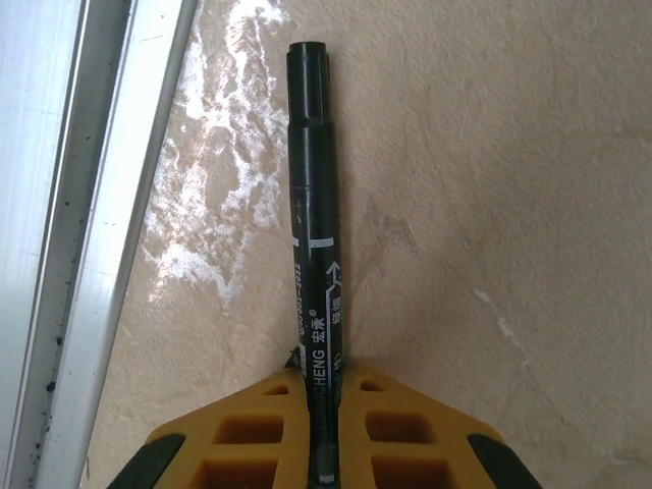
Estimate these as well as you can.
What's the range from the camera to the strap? I don't see a strap.
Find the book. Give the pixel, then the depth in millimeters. I can't tell, because I don't see any book.
Locate the black marker with one point. 311,204
Is the distance from the camera to the point at 260,430 smaller than the distance from the camera to the point at 586,415? Yes or no? Yes.
